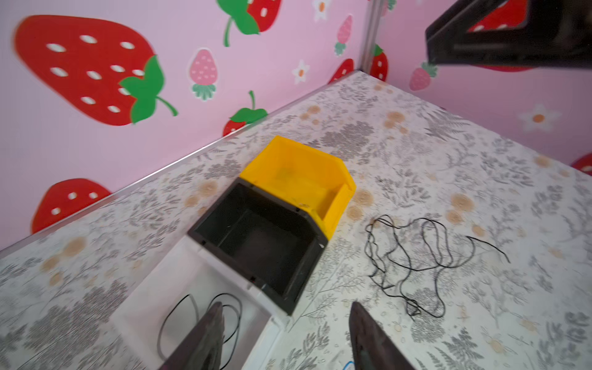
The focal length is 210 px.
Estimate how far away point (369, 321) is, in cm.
7.7
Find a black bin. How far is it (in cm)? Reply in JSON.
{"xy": [264, 236], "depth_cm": 37.8}
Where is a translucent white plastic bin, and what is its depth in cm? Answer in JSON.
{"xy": [190, 271], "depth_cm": 32.7}
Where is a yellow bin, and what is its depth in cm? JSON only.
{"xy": [305, 176], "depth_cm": 44.6}
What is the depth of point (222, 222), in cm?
35.8
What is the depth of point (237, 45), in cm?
46.7
